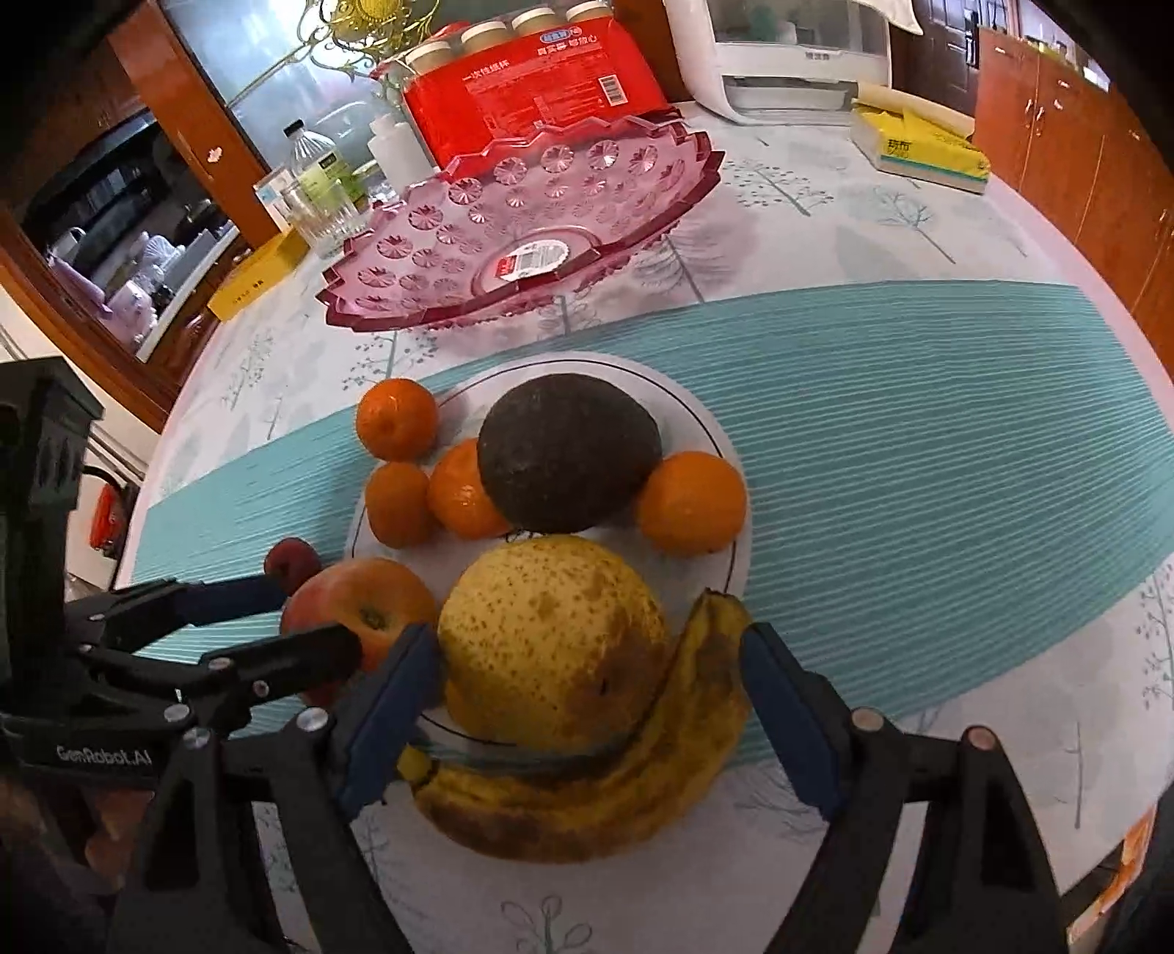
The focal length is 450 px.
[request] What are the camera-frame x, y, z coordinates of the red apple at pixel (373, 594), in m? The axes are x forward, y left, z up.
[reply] (0.152, 0.081, -0.034)
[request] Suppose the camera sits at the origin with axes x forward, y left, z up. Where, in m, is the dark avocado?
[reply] (0.136, 0.006, 0.017)
